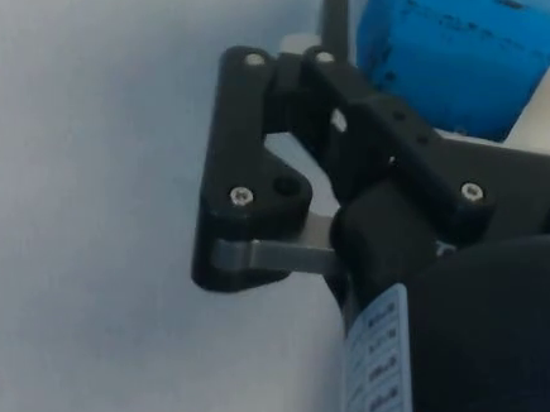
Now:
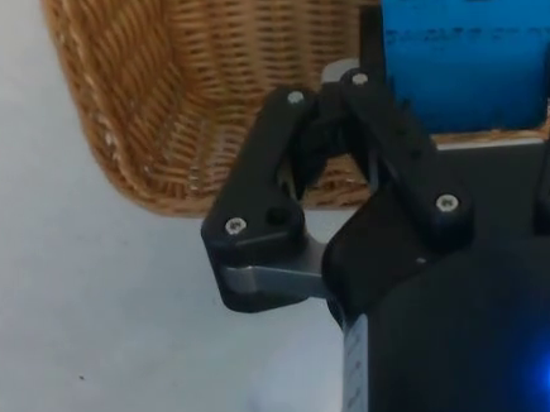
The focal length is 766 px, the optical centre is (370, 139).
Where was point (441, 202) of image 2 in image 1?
moved
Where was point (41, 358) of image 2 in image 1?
out of view
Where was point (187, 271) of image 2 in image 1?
out of view
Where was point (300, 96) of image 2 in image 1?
moved
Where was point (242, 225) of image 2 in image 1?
moved
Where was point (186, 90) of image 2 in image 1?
out of view
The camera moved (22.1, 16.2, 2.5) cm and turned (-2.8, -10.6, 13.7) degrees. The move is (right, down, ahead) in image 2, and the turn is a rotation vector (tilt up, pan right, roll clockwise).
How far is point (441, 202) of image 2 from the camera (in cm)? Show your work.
In image 1: it moved, so can't triangulate
Estimated depth ≈ 13.8 cm
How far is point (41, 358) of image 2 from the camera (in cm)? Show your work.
In image 1: out of view, so can't triangulate
Estimated depth ≈ 53.1 cm
